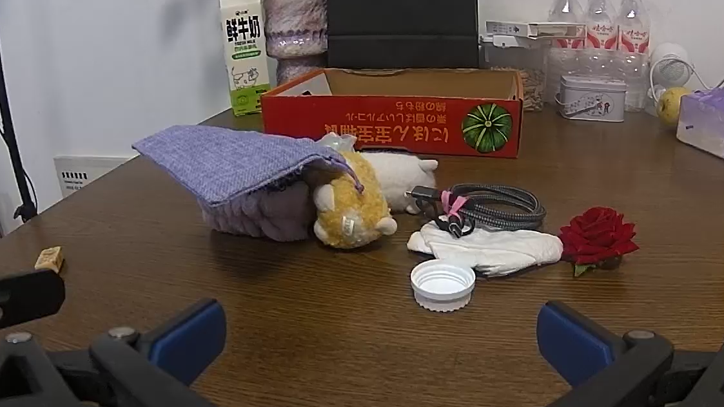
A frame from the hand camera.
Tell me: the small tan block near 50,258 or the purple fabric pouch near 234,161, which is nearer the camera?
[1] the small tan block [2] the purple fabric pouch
2
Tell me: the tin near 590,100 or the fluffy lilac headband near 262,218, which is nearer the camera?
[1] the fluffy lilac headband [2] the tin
1
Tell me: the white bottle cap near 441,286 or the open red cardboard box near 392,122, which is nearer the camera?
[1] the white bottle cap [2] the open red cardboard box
1
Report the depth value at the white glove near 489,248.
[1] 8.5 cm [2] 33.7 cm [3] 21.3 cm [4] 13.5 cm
2
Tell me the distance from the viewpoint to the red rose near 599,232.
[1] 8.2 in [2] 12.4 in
2
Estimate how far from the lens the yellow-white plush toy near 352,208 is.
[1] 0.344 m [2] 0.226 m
1
